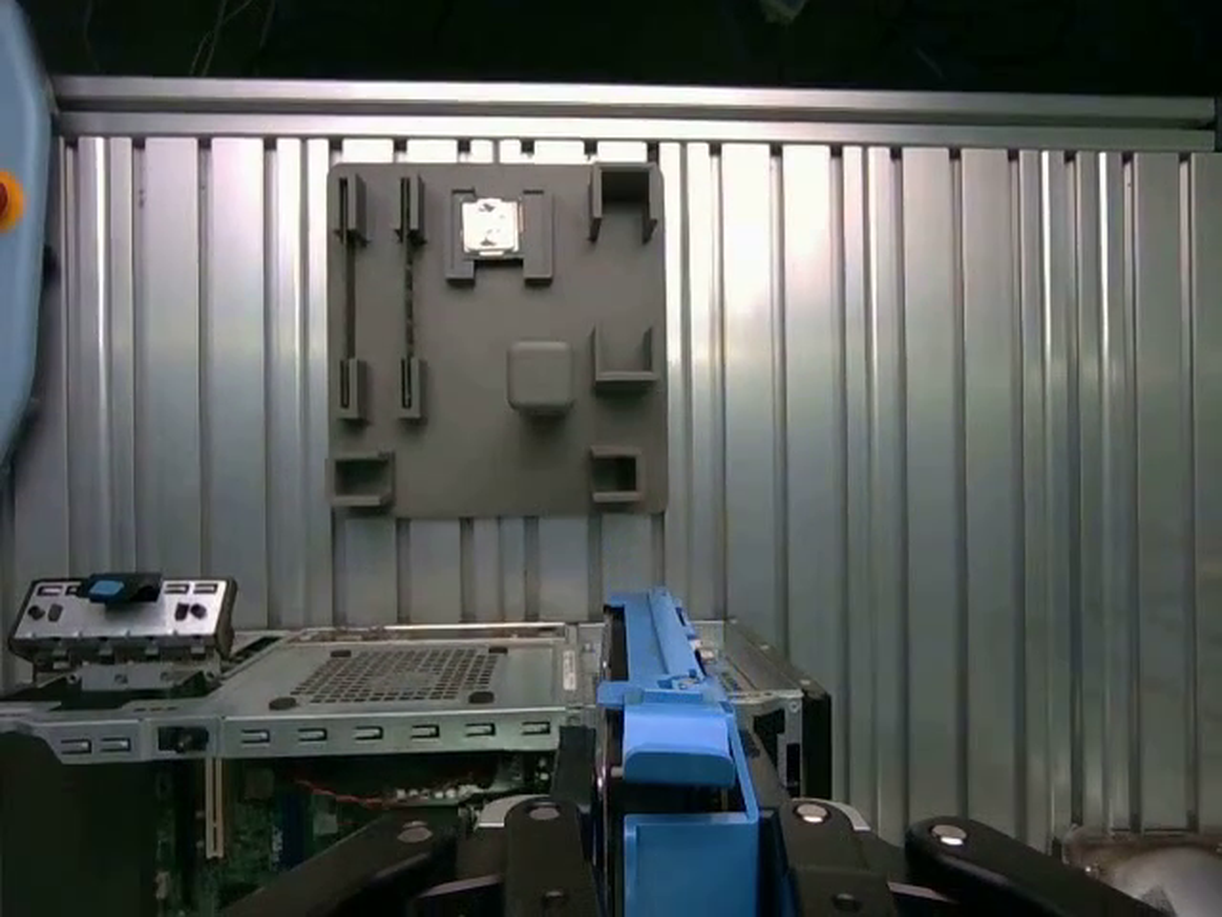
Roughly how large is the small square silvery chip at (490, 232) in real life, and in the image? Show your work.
True span ≈ 3.3 cm
Endpoints: (490, 199), (490, 255)
Span in pixels = 255 - 199 = 56 px
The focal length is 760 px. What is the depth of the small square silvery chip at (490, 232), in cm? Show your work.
Depth = focal length × true span / span in pixels = 760 × 3.3 / 56 = 44.8 cm
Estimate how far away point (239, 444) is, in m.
0.46
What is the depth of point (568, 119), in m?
0.47
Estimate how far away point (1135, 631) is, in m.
0.49
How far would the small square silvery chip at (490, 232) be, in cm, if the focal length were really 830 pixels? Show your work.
Depth = focal length × true span / span in pixels = 830 × 3.3 / 56 = 48.9 cm
